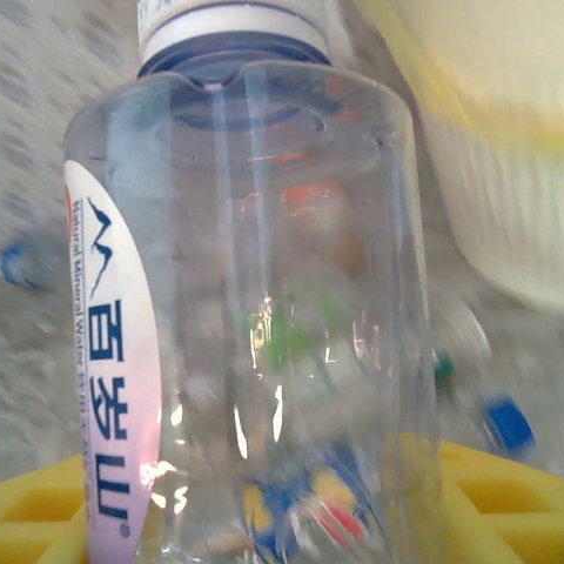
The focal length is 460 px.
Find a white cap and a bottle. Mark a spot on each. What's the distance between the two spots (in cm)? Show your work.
White cap: at (169, 22), depth ≈ 7.4 cm
Bottle: at (34, 263), depth ≈ 60.8 cm
Offset in the image plane ≈ 29.7 cm
Depth offset = 60.8 − 7.4 = 53.4 cm
Total distance = √(offset in the image plane² + depth offset²) = √(29.7² + 53.4²) = 61.1 cm
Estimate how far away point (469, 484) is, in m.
0.070
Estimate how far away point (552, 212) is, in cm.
25.5
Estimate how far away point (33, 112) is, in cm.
50.9
